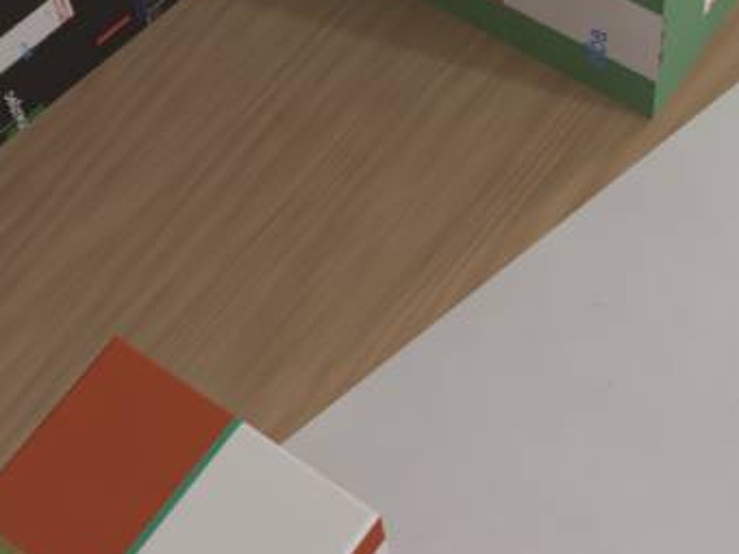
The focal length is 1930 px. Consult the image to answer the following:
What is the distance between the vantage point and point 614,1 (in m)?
0.461

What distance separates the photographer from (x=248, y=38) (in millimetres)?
519

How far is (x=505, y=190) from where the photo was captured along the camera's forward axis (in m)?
0.492

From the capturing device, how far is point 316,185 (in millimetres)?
497

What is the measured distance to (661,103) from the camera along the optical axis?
1.628ft

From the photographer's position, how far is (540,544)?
0.450m

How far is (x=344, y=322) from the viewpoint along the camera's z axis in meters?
0.479
